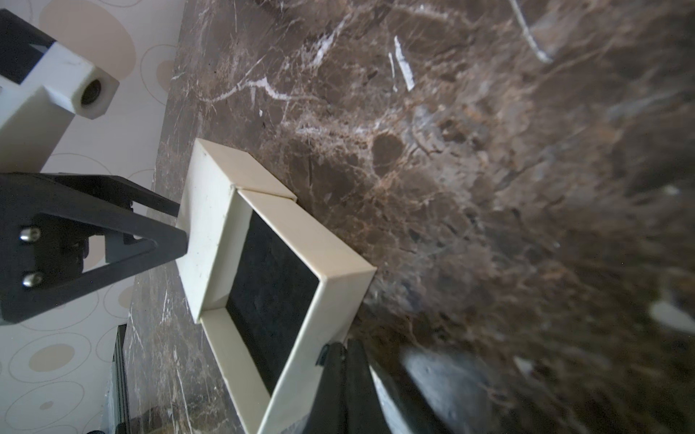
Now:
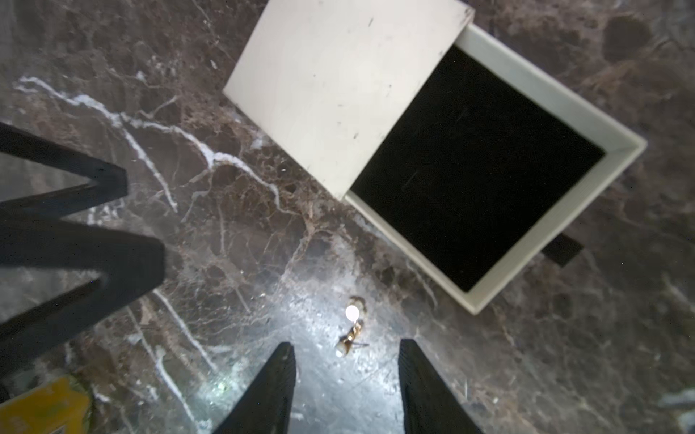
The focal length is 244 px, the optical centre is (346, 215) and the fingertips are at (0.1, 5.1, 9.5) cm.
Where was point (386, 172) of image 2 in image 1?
[238, 294]
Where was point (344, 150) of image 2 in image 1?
[197, 284]
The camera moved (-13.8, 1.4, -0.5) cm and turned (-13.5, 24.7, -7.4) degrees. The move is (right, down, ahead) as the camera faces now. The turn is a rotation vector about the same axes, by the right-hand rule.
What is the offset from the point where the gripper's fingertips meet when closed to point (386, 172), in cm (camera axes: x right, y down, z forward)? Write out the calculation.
Match in image 1: (238, 294)
Lens distortion: small
With the camera's turn undone = (238, 294) rotated by (13.5, -24.7, 7.4) degrees = (71, 224)
Shift in x = 71 − 386 = -315 px
Pixels from centre = 71 − 346 = -275 px
Depth = (focal length × move right − pixels from centre × move ahead) ÷ shift = (244 × (-13.8) − (-275) × (-0.5)) ÷ (-315) = (-3367.2 − 137.5) ÷ (-315) = -3504.7 ÷ (-315) = 11.1 cm
Right of the camera ≈ 1.8 cm
Down from the camera ≈ -1.8 cm
Offset = (right, down, depth) − fingertips = (1.8, -1.8, 11.1) − (0.1, 5.1, 9.5) = (1.7, -6.9, 1.6) cm
Would closing now pinch that exact spot? no
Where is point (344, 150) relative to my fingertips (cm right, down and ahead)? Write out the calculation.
Match in image 1: (197, 284)
Lens distortion: small
With the camera's turn undone = (197, 284) rotated by (13.5, -24.7, 7.4) degrees = (-13, 206)
Shift in x = -13 − 344 = -357 px
Pixels from centre = -13 − 346 = -359 px
Depth = (focal length × move right − pixels from centre × move ahead) ÷ shift = (244 × (-13.8) − (-359) × (-0.5)) ÷ (-357) = (-3367.2 − 179.5) ÷ (-357) = -3546.7 ÷ (-357) = 9.9 cm
Right of the camera = (x − centre x) × depth ÷ focal length = (344 − 346) × 9.9 ÷ 244 = -0.1 cm
Down from the camera = (y − centre y) × depth ÷ focal length = (150 − 215) × 9.9 ÷ 244 = -2.6 cm
Offset = (right, down, depth) − fingertips = (-0.1, -2.6, 9.9) − (0.1, 5.1, 9.5) = (-0.2, -7.7, 0.4) cm
Would closing now pinch that exact spot? no
